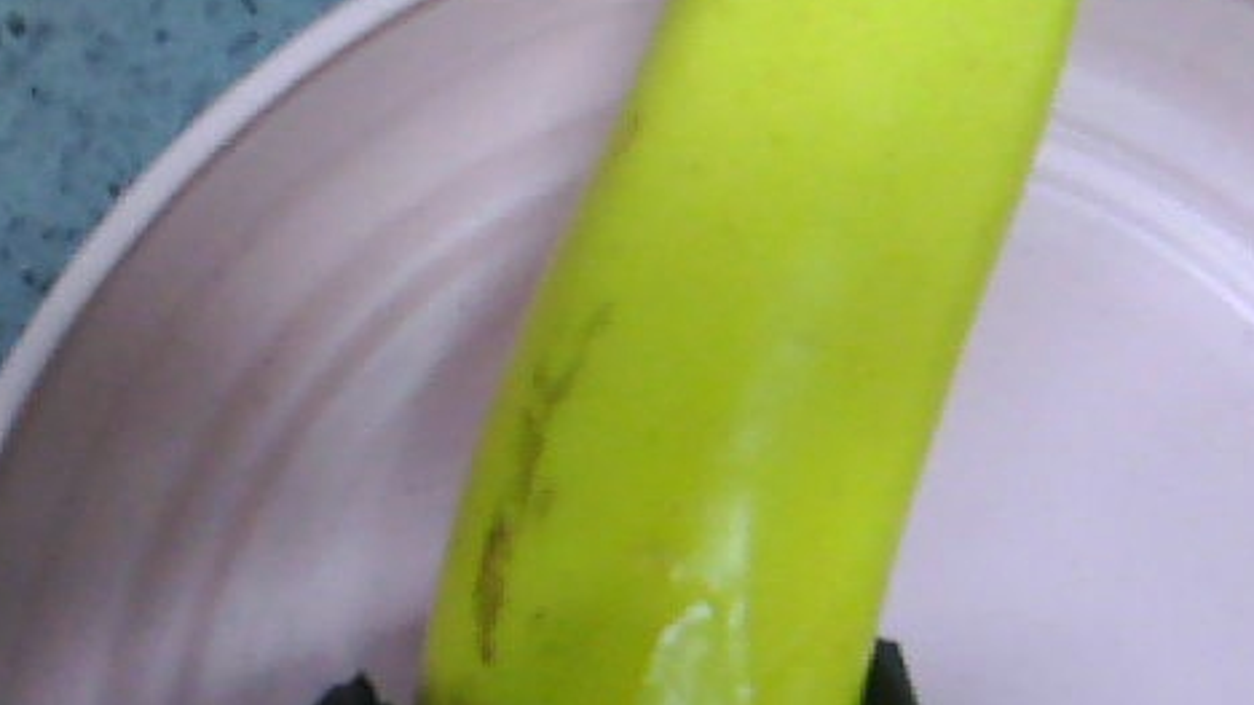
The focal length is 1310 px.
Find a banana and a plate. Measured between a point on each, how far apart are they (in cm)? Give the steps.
Banana: pixel (706, 446), depth: about 10.8 cm
Plate: pixel (1193, 601), depth: about 15.9 cm
Difference across the image: about 6.3 cm
Depth difference = 15.9 - 10.8 = 5.1 cm
Straight-line distance = sqrt(difference across the image^2 + depth difference^2) = sqrt(6.3^2 + 5.1^2) = 8.1 cm
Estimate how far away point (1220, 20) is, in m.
0.149
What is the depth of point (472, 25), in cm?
13.7
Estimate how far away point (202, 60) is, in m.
0.155
